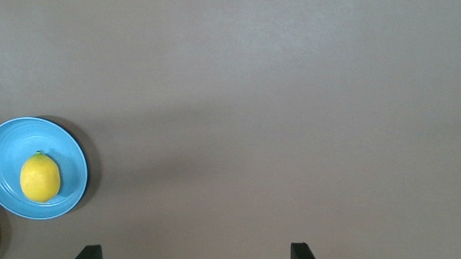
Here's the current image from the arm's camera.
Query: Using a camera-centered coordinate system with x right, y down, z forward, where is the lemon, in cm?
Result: (-31.5, 7.0, 55.9)
